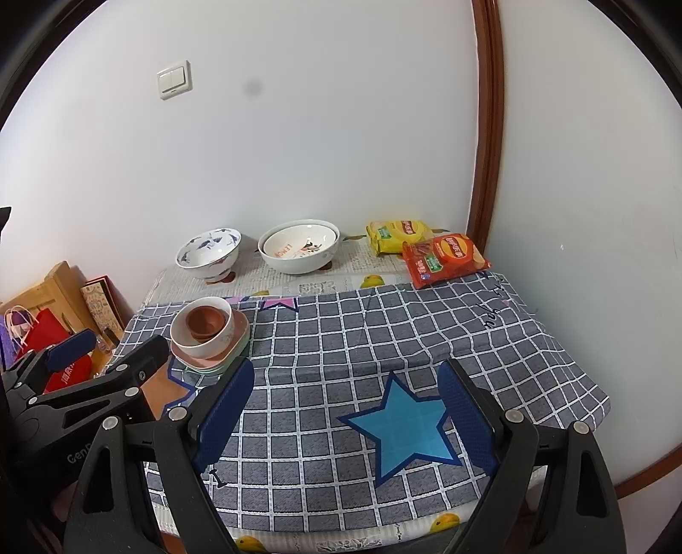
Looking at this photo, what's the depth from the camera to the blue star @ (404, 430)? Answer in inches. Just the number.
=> 12.5
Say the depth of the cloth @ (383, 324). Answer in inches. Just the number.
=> 18.8
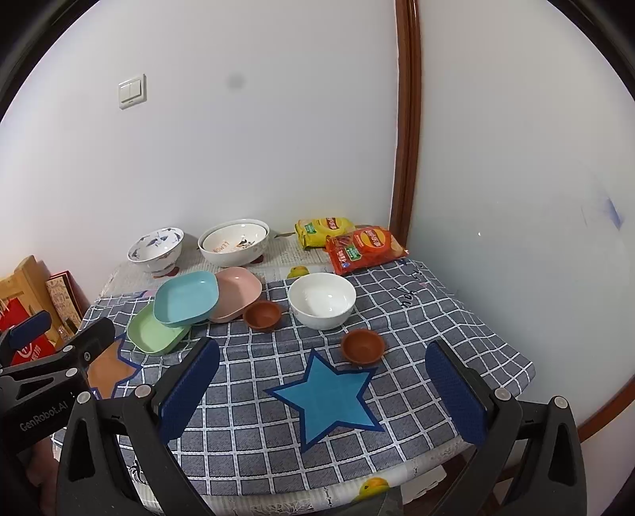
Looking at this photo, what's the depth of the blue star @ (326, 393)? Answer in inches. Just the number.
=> 13.2
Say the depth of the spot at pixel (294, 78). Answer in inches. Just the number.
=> 20.2
